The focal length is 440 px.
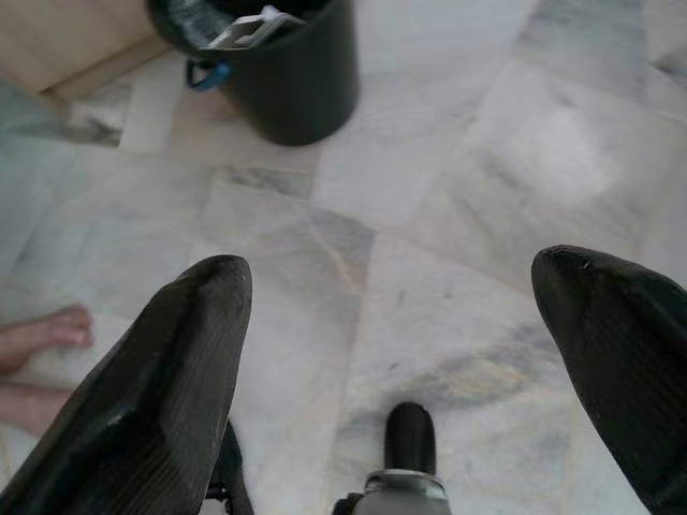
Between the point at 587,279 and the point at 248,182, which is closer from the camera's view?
the point at 587,279

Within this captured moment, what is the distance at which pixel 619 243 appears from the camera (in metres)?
0.71

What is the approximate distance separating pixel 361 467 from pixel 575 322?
64.7 cm

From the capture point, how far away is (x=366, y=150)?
2.627 ft

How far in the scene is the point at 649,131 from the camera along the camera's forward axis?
0.80m

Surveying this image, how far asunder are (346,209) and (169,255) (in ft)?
1.14

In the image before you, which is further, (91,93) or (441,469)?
(91,93)

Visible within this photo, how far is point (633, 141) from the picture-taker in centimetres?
79.2

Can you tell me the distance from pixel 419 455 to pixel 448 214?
0.38 metres

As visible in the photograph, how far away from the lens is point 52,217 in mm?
891

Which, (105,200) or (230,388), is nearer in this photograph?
(230,388)

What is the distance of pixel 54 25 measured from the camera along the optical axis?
2.597ft

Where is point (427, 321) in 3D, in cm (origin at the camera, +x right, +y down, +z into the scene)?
(13.9, 11.3, 69.2)

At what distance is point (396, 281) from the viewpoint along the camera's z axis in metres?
0.72

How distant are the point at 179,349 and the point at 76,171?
3.288ft

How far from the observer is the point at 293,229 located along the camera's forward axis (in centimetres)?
77.8

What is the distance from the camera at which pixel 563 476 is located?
0.61m

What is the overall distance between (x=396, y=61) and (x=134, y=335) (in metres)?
0.89

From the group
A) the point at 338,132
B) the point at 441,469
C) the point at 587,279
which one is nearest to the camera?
the point at 587,279

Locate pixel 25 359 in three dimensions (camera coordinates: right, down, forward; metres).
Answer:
(-0.587, 0.206, 0.818)

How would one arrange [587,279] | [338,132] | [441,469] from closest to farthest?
[587,279], [441,469], [338,132]

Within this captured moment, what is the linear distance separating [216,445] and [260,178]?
0.78m

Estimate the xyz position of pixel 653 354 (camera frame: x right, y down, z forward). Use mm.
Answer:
(46, 15, 64)
